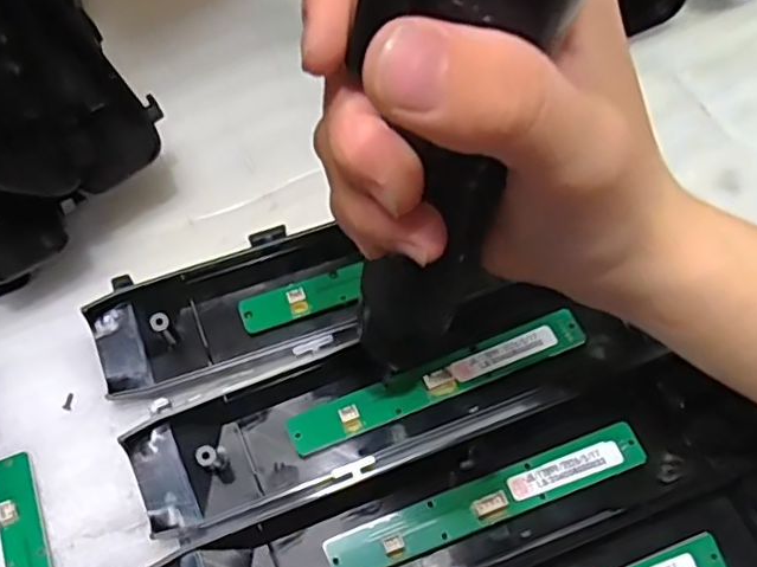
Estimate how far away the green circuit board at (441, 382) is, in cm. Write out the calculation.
Edge pixels: (290, 440), (578, 323)
True size ≈ 13.8 cm
Size in the image = sqrt((578 - 290)^2 + (440 - 323)^2) = 311 px
Focal length ≈ 710 px
Distance from the camera = focal length * true size / size in the image = 710 * 13.8 / 311 = 31.5 cm
